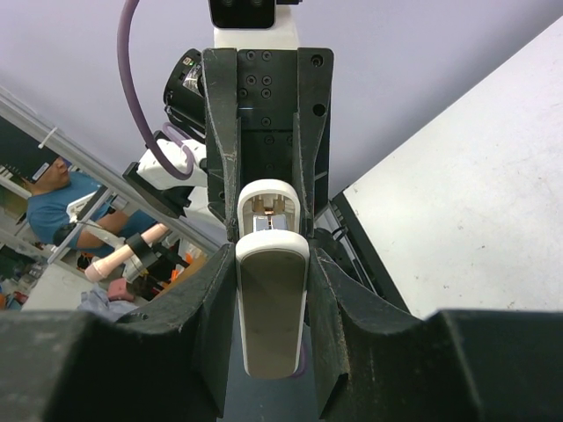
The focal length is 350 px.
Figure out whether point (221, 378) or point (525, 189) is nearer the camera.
point (221, 378)

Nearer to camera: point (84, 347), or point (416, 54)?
point (84, 347)

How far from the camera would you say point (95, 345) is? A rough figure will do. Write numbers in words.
thirty-eight millimetres

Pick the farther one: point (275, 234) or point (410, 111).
point (410, 111)

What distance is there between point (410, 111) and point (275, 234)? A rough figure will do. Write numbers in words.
seven hundred seventy-eight millimetres

